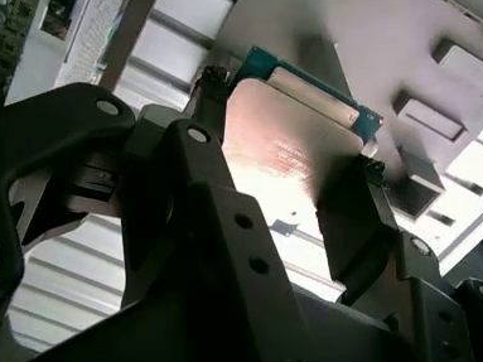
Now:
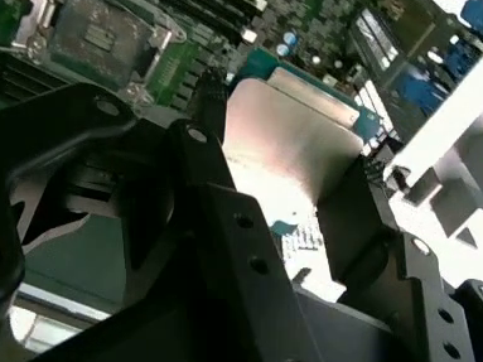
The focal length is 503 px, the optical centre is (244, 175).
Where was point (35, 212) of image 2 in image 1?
on the gripper
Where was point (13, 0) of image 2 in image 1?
out of view
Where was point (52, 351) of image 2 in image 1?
on the gripper
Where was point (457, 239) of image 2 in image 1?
hidden
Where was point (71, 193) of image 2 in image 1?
on the gripper
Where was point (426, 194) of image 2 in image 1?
hidden
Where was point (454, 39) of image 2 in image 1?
out of view
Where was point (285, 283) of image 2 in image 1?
on the gripper
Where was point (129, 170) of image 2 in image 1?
on the gripper
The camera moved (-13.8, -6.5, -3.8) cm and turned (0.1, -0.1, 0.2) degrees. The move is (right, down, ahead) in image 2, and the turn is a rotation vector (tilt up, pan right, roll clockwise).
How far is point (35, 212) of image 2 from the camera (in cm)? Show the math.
Match in image 1: it moves with the camera, so can't triangulate
Depth by eye ~ 9.8 cm
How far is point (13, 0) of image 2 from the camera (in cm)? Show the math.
Match in image 1: out of view, so can't triangulate
Depth by eye ~ 33.1 cm
